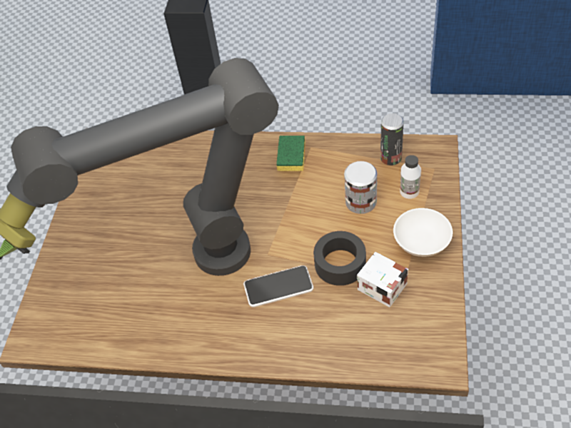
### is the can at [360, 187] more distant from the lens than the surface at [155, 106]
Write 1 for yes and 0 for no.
1

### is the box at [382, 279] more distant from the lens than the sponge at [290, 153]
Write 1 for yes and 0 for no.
0

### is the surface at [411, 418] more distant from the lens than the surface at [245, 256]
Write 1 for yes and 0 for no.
0

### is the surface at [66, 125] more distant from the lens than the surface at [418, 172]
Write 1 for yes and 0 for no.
1

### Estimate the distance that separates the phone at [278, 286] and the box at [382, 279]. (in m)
0.23 metres

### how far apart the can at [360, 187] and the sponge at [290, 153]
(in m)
0.26 metres

